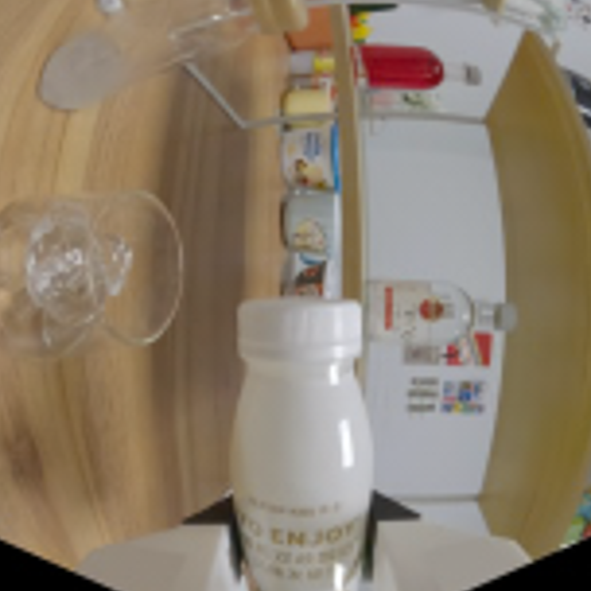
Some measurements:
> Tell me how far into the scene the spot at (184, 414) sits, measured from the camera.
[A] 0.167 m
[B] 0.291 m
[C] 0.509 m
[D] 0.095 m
B
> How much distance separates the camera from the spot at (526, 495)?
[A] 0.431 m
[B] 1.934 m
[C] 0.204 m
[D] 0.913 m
C
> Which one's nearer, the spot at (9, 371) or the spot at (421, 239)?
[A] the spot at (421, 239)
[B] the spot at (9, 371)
B
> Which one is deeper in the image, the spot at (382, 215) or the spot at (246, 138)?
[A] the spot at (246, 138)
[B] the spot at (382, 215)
B
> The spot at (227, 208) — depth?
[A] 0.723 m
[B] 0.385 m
B
